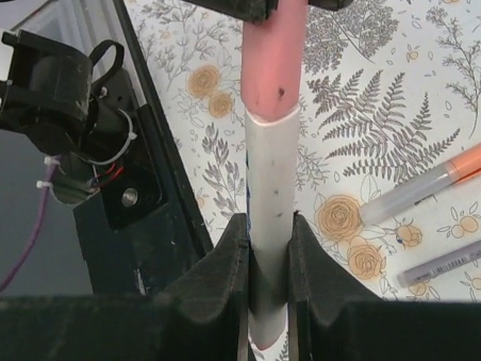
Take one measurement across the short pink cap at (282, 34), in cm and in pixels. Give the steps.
Actual span ≈ 1.2 cm
Edges: (243, 30), (304, 37)
Span in pixels = √((304 - 243)² + (37 - 30)²) = 61 px
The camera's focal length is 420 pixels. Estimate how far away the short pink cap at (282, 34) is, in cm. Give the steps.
Distance from the camera = focal length × actual span / span in pixels = 420 × 1.2 / 61 = 8.3 cm
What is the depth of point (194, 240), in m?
0.394
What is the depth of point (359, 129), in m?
0.367
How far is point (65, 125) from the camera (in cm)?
36.2
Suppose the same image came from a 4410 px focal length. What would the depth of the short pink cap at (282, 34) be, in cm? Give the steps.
Distance from the camera = focal length × actual span / span in pixels = 4410 × 1.2 / 61 = 86.8 cm
